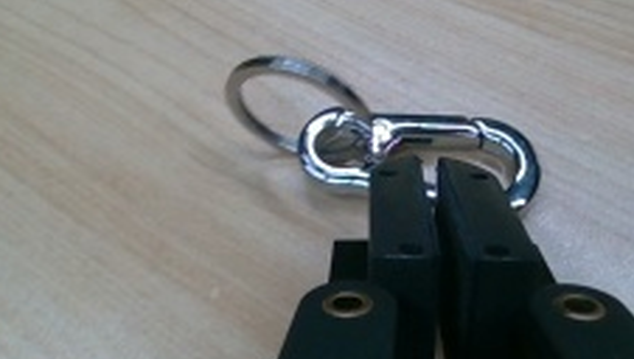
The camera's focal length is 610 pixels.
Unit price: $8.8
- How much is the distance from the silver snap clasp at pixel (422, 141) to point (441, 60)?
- 3.5 cm
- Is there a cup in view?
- No, there is no cup in view.
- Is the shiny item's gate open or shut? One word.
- Shut
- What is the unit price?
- $8.8
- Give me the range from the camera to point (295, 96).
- 14.0 cm
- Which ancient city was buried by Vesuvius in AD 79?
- Pompeii
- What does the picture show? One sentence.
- Black gripper jaws are at a silver carabiner-style clip with a metal ring on a light wood-grain surface.
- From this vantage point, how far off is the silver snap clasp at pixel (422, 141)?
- 11.1 cm
